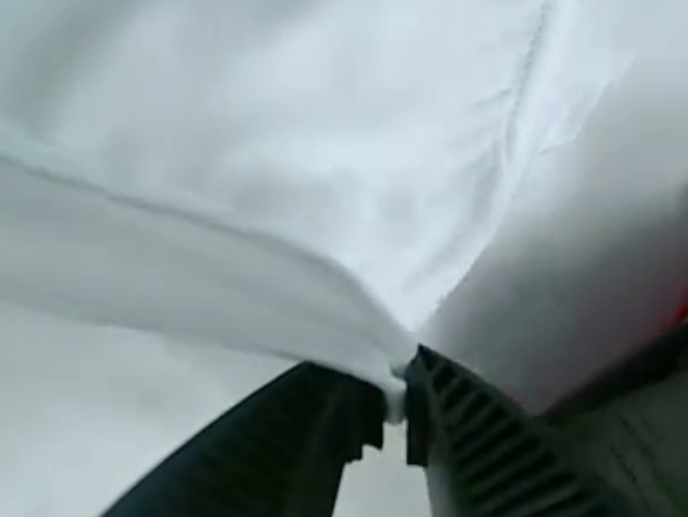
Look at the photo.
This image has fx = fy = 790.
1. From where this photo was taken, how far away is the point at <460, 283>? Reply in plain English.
From the lens, the point at <460, 283> is about 210 mm away.
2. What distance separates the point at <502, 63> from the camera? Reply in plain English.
The range from the camera to the point at <502, 63> is 223 mm.
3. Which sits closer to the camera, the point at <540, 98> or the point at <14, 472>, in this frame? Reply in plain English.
When the point at <540, 98> and the point at <14, 472> are compared by distance to the camera, the closer is the point at <14, 472>.
